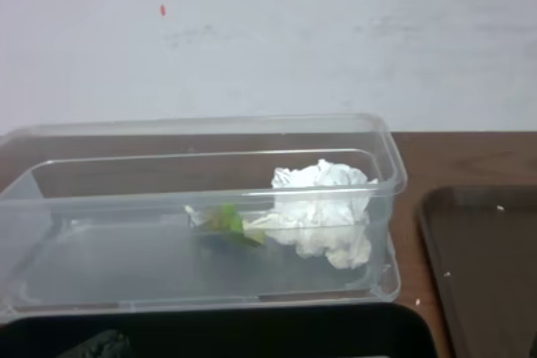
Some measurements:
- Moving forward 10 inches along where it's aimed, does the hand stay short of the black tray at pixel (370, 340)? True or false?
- false
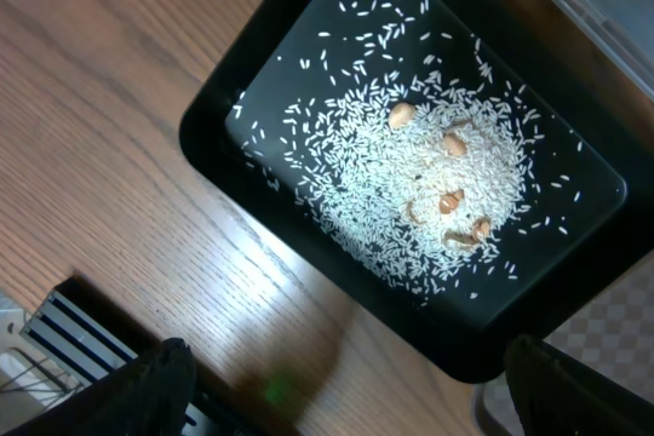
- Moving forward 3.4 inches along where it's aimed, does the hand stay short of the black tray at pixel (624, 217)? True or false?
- true
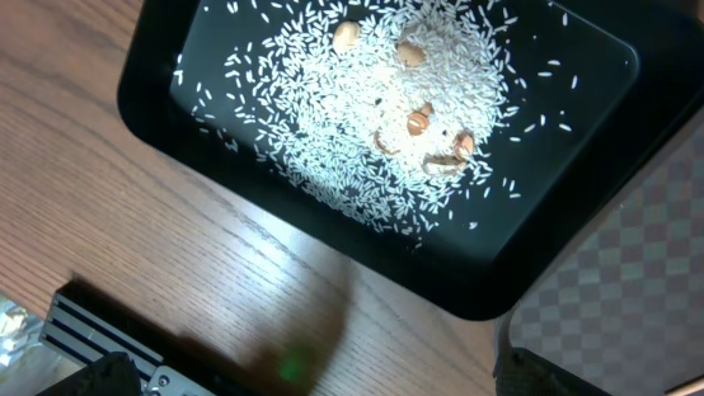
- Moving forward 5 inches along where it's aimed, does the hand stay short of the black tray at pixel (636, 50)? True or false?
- true
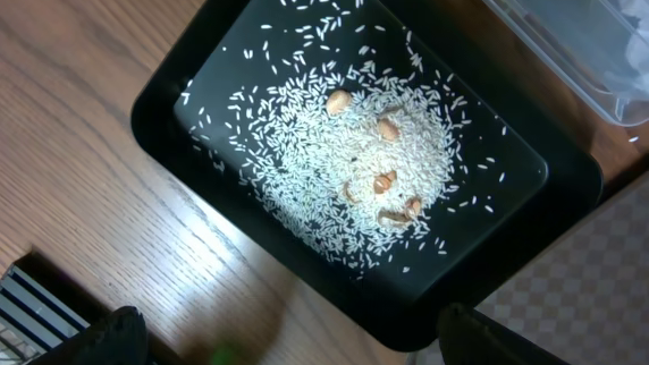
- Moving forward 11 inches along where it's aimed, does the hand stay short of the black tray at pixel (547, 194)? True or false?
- false
